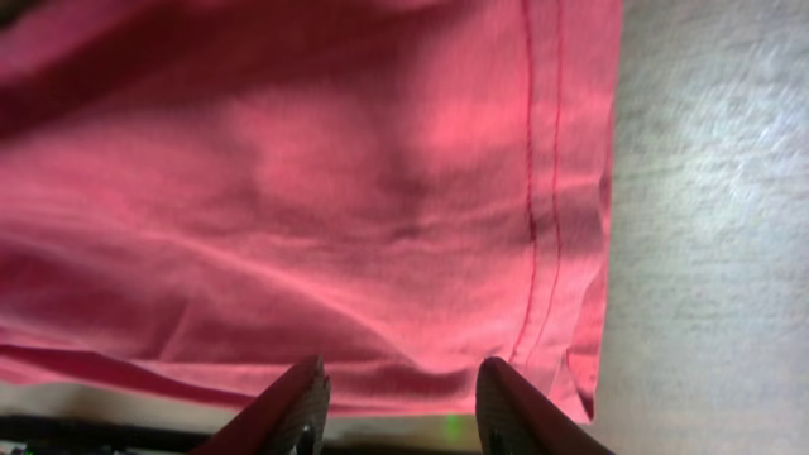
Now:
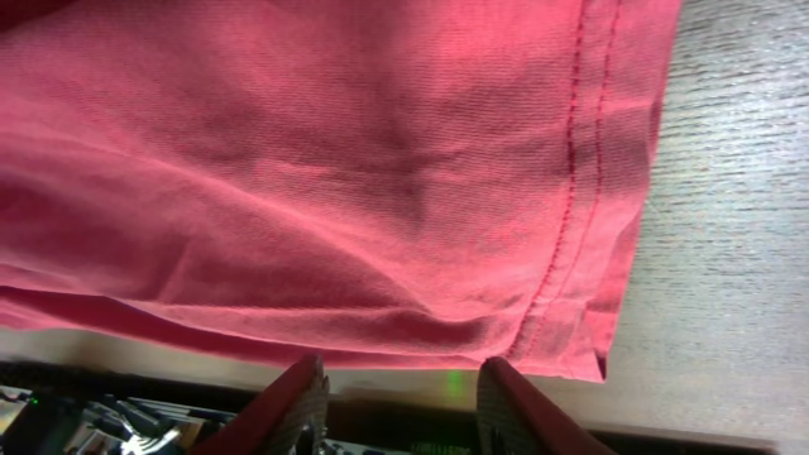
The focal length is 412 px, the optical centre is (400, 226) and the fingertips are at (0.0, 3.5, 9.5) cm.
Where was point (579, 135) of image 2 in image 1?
[538, 209]
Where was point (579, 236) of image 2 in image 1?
[548, 294]
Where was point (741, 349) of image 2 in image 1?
[720, 386]
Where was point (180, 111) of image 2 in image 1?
[181, 194]
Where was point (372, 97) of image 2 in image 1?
[352, 181]
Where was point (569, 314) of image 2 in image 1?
[549, 361]
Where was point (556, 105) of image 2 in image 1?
[515, 184]
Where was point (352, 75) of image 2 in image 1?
[333, 163]
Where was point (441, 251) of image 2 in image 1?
[423, 312]
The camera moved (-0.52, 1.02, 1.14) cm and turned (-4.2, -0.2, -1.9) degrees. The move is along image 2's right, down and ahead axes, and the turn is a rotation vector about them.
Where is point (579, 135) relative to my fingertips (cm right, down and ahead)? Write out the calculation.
In image 1: (538, 209)
Lens distortion: small
Without the rotation = (538, 209) rotated by (4.2, 0.2, 1.9) degrees = (541, 183)
Shift in y = 183 - 135 = 48 px
Pixels from centre = 183 - 226 = -43 px
Depth = (focal length · move down - pixels from centre · move ahead) / shift = (412 · 1.02 - (-43) · 1.14) / 48 = (420.24 - (-49.02)) / 48 = 469.26 / 48 = 9.8 cm
Right of the camera = (x - centre x) · depth / focal length = (579 - 400) · 9.8 / 412 = 4.3 cm
Down from the camera = (y - centre y) · depth / focal length = (135 - 226) · 9.8 / 412 = -2.2 cm
Offset = (right, down, depth) - fingertips = (4.3, -2.2, 9.8) - (0.0, 3.5, 9.5) = (4.3, -5.7, 0.3) cm
Between the fingers? no
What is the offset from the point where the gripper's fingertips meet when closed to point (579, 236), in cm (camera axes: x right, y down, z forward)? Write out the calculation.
In image 1: (548, 294)
Lens distortion: small
Without the rotation = (548, 294) rotated by (4.2, 0.2, 1.9) degrees = (546, 268)
Shift in x = 546 - 579 = -33 px
Pixels from centre = 546 - 400 = 146 px
Depth = (focal length · move right - pixels from centre · move ahead) / shift = (412 · (-0.52) - 146 · 1.14) / (-33) = (-214.24 - 166.44) / (-33) = -380.68 / (-33) = 11.5 cm
Right of the camera = (x - centre x) · depth / focal length = (579 - 400) · 11.5 / 412 = 5.0 cm
Down from the camera = (y - centre y) · depth / focal length = (236 - 226) · 11.5 / 412 = 0.3 cm
Offset = (right, down, depth) - fingertips = (5.0, 0.3, 11.5) - (0.0, 3.5, 9.5) = (5.0, -3.2, 2.0) cm
Between the fingers? no
